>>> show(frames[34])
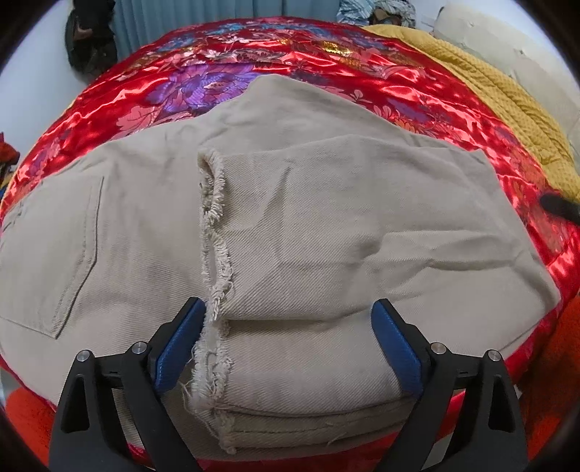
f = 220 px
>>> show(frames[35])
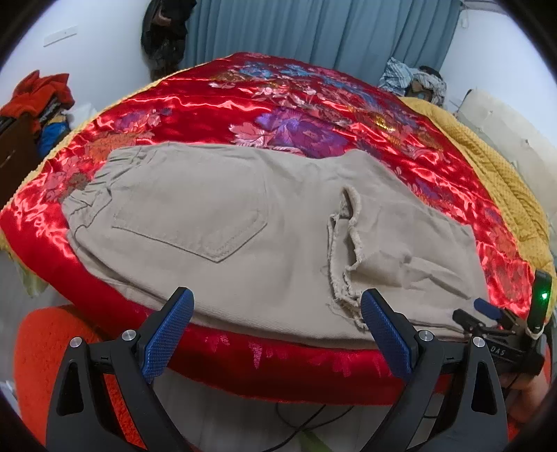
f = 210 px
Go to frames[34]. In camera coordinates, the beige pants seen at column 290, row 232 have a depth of 106 millimetres.
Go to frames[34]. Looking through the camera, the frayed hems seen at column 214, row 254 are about 95 millimetres away.
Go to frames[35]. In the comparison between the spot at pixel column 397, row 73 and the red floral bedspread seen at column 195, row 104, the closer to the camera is the red floral bedspread seen at column 195, row 104.
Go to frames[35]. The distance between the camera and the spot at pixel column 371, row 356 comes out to 138 millimetres.
